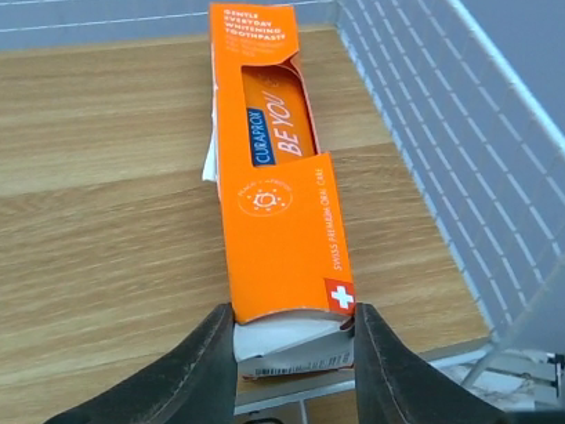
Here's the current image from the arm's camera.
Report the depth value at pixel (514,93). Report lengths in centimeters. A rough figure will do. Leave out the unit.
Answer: 15
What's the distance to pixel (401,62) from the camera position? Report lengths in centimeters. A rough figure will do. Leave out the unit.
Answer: 22
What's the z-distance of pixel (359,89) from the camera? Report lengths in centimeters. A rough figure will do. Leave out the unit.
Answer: 25
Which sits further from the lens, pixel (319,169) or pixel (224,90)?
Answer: pixel (224,90)
